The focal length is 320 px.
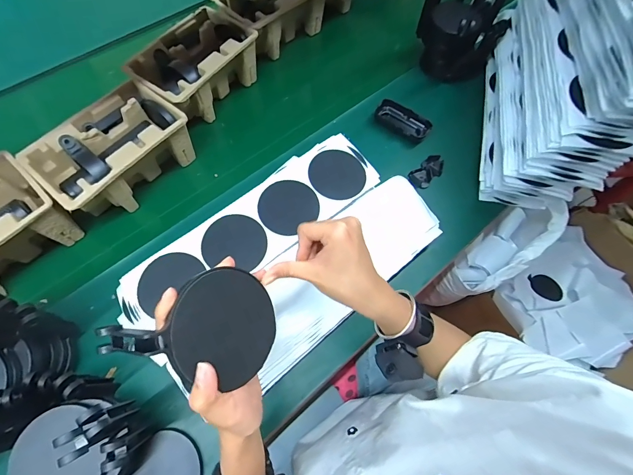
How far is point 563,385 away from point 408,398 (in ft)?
0.496

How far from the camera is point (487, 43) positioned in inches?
25.11

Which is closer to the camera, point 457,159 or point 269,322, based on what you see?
point 269,322

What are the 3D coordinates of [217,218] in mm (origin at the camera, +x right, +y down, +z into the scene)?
(-153, -30, 486)

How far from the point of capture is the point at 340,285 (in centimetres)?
31.9

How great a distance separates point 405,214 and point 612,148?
280 millimetres

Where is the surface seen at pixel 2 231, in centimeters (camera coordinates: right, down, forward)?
(-42.6, -0.9, 41.8)

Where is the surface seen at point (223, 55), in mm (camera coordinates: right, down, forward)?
(-170, -333, 567)

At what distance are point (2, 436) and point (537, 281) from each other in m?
1.363

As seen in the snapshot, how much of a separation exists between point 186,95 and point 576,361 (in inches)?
51.39

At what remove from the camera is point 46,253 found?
1.711ft

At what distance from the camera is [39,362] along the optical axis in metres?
0.390

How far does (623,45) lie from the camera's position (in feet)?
1.238

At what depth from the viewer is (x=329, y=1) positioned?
73.4cm

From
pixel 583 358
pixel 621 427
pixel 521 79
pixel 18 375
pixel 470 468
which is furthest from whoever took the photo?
pixel 583 358

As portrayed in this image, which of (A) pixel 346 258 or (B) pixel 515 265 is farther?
(B) pixel 515 265

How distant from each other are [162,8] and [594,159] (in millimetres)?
1033

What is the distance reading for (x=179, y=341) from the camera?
23.9 centimetres

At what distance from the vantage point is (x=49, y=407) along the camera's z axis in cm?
37.4

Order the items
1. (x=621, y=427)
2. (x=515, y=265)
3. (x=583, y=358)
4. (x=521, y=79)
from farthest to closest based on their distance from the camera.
(x=583, y=358), (x=515, y=265), (x=521, y=79), (x=621, y=427)

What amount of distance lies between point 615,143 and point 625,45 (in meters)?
0.125

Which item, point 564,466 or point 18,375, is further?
point 18,375

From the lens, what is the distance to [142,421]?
1.269 ft
